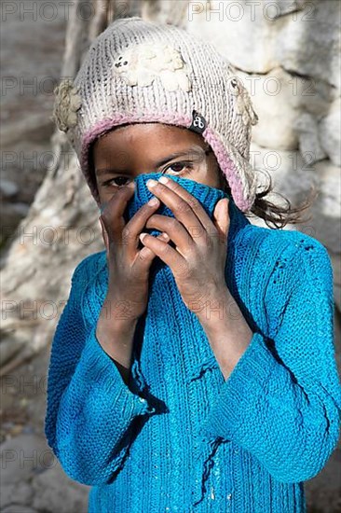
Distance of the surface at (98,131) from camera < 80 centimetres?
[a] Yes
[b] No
[b] No
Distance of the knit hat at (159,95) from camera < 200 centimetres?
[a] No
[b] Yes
[b] Yes
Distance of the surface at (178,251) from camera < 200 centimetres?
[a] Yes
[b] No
[a] Yes
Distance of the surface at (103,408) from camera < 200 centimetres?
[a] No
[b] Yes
[b] Yes
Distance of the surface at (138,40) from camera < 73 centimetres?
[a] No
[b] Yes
[a] No
